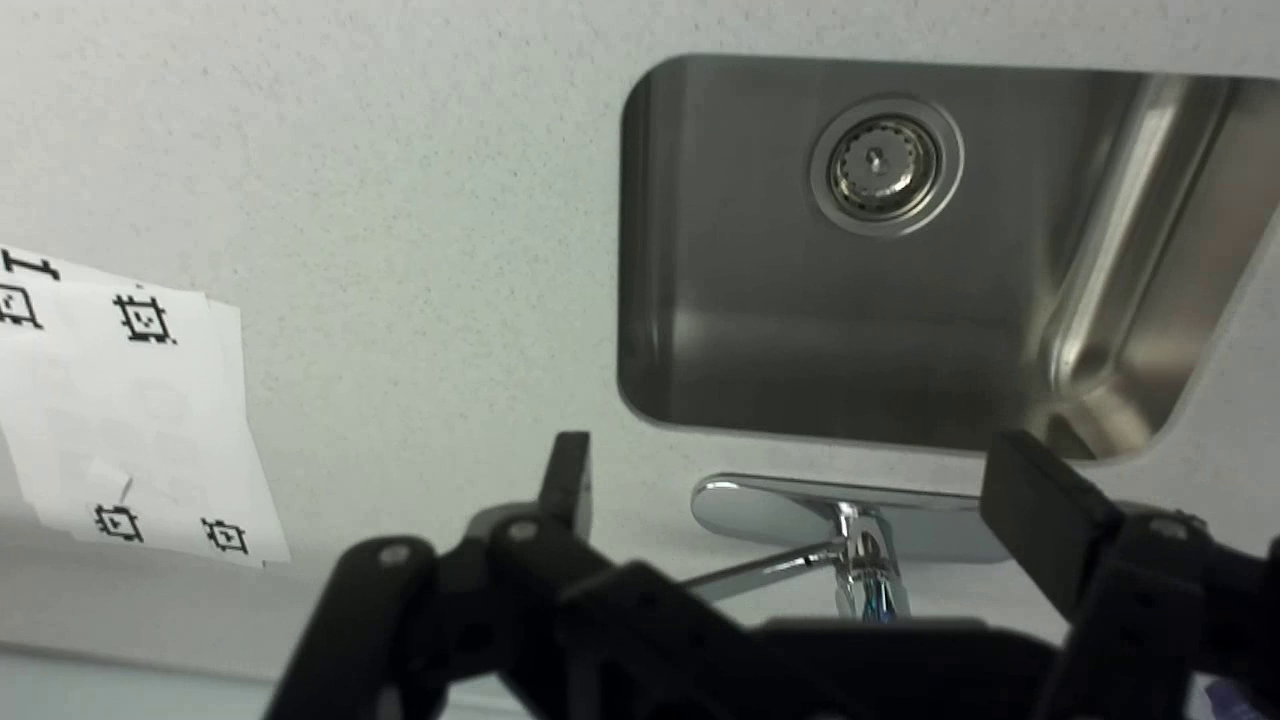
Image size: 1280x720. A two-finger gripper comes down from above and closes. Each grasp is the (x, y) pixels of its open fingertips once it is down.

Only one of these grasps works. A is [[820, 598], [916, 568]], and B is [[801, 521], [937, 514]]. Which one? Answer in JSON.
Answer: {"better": "A", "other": "misses"}

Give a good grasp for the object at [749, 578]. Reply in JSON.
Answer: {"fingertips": [[827, 597], [908, 567]]}

